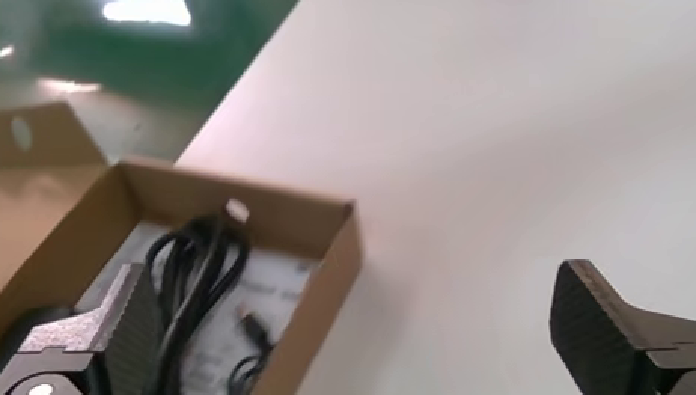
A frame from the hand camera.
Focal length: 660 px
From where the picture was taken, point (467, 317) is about 38 centimetres away.
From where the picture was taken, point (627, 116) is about 48 centimetres away.
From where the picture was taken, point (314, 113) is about 54 centimetres away.
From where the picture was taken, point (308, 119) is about 54 centimetres away.
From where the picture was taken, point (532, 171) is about 46 centimetres away.
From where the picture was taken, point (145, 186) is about 46 centimetres away.
